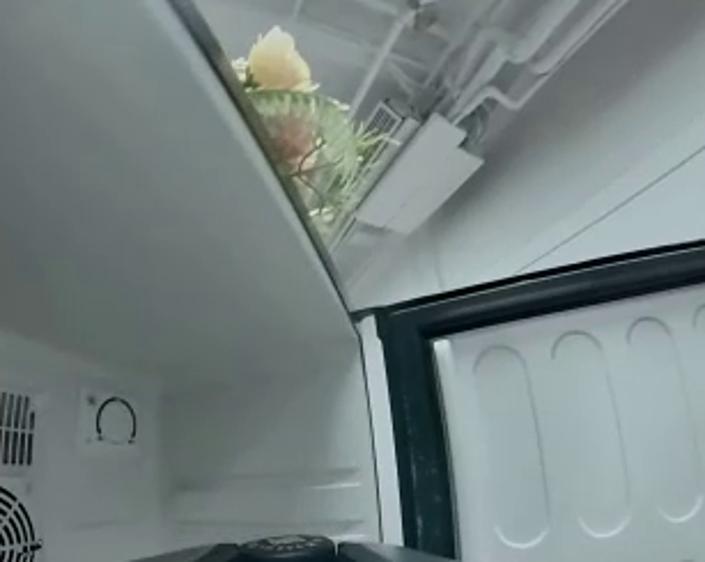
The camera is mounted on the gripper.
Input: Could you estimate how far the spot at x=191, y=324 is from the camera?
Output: About 206 mm.
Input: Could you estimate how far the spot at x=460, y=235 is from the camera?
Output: About 2850 mm.
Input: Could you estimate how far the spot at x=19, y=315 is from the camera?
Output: About 148 mm.
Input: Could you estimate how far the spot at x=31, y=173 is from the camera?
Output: About 88 mm.
